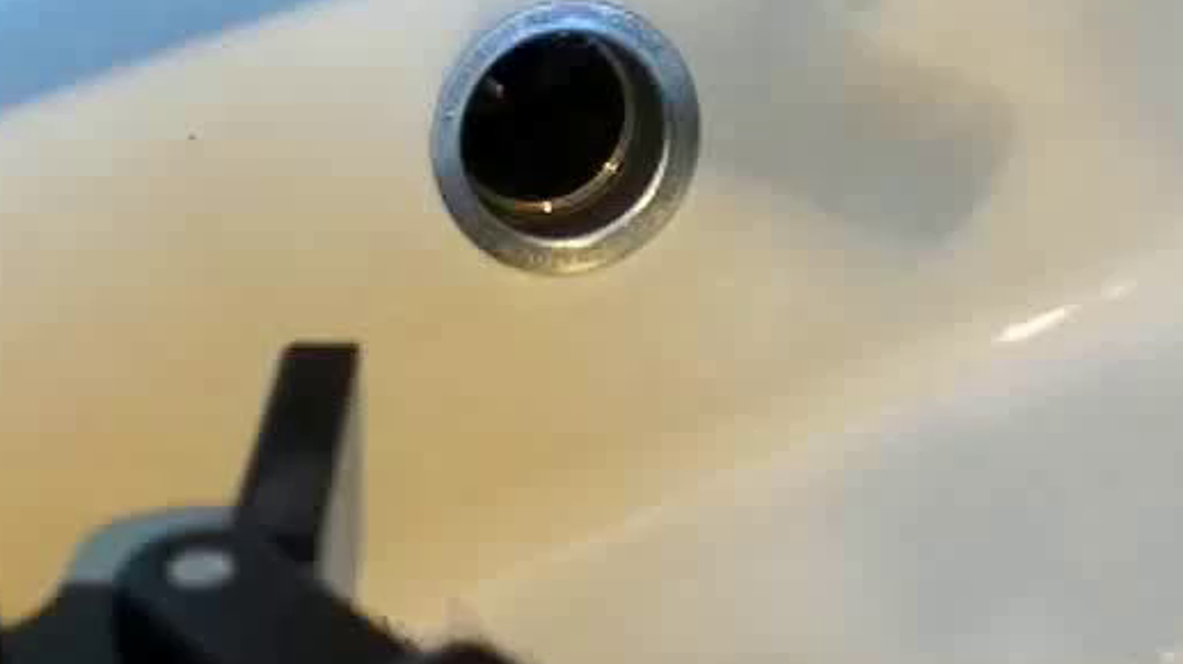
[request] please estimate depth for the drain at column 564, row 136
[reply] ~69.5 cm
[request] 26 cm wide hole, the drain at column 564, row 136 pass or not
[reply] yes
